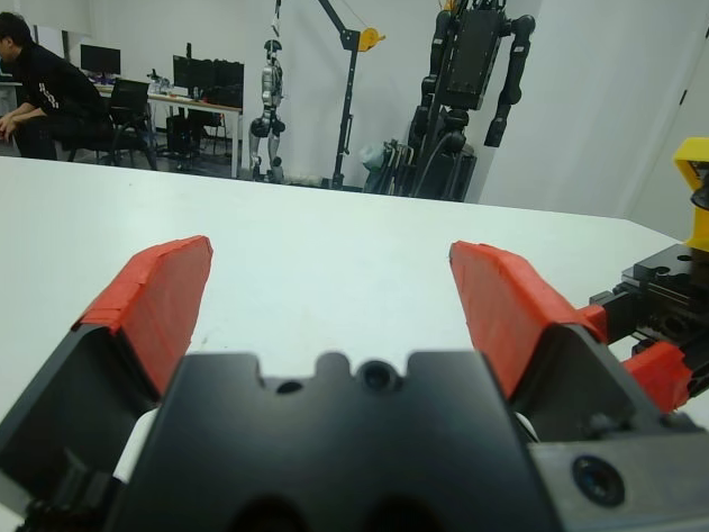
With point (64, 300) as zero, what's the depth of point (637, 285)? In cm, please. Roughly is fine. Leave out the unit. -6
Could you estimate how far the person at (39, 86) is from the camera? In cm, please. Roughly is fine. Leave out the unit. 177
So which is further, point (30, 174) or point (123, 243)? point (30, 174)
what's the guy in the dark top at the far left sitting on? a black office chair
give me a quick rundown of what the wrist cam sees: The gripper's open jaws with red-covered pads are in the foreground over a mostly bare white table, with part of another red-tipped gripper at the right edge. Behind the table there's a silver humanoid figure and a black humanoid robot near a white wall. Off to the left, a person is sitting near desks with monitors.
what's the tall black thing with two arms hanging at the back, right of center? a humanoid robot
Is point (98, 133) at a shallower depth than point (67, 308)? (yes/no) no
